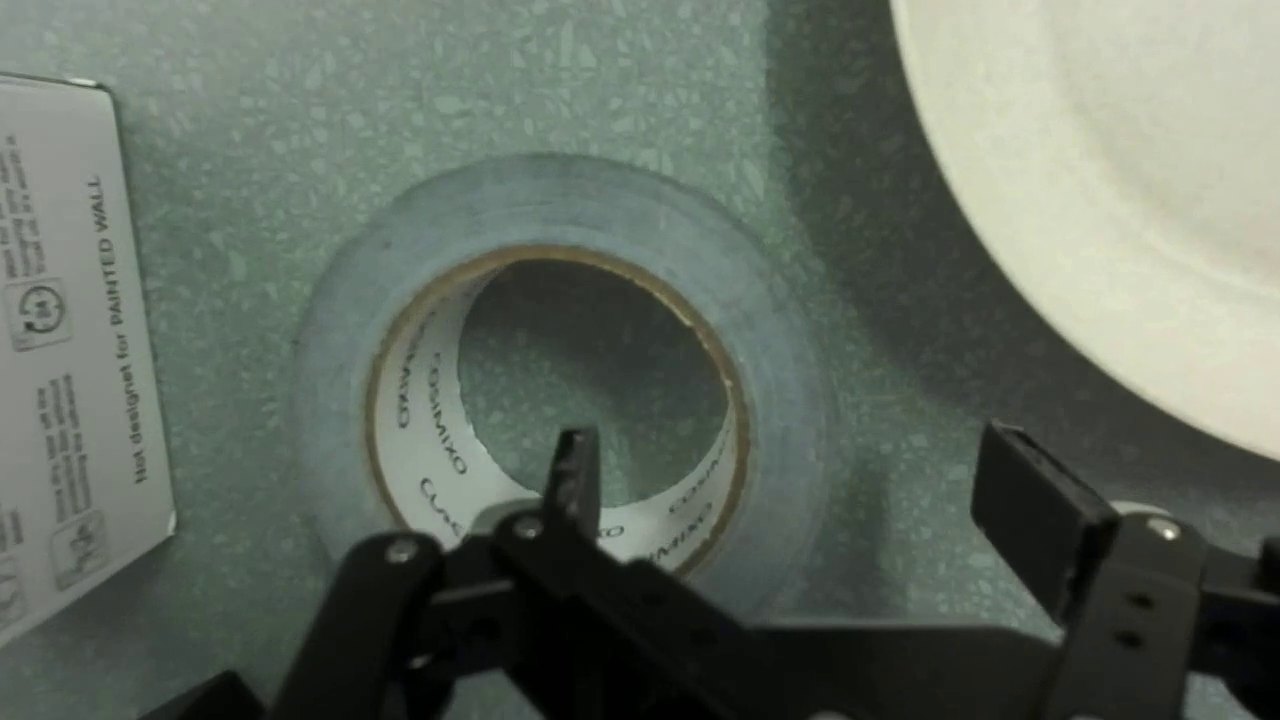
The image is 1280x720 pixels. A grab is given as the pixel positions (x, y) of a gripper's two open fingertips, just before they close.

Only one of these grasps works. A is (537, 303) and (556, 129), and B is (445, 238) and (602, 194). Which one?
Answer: A

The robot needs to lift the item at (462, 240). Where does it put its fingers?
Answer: [[364, 202], [521, 325]]

